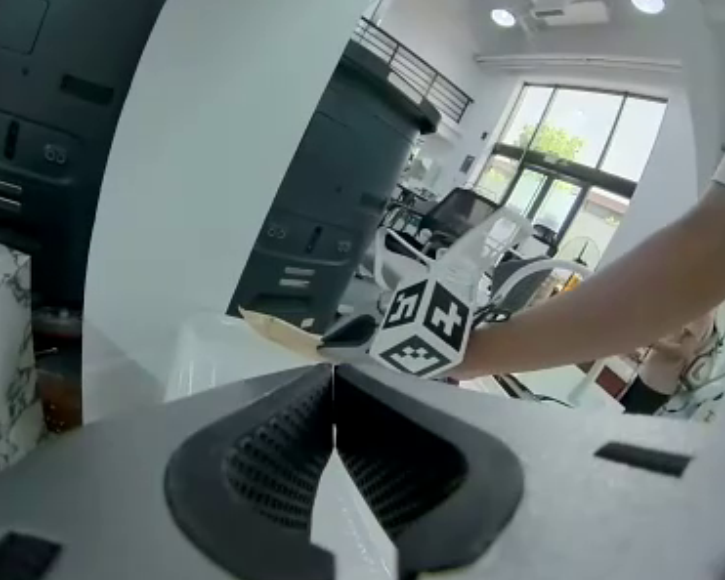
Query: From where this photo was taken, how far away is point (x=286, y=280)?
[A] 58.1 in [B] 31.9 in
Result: B
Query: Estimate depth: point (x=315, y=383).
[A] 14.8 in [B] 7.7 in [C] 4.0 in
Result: C
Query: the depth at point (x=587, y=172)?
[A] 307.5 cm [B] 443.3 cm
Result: B
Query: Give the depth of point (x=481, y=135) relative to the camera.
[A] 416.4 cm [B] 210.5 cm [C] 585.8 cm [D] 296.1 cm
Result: C
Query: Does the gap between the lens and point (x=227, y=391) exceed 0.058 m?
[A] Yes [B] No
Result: A
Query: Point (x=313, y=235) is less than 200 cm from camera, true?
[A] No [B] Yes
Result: B
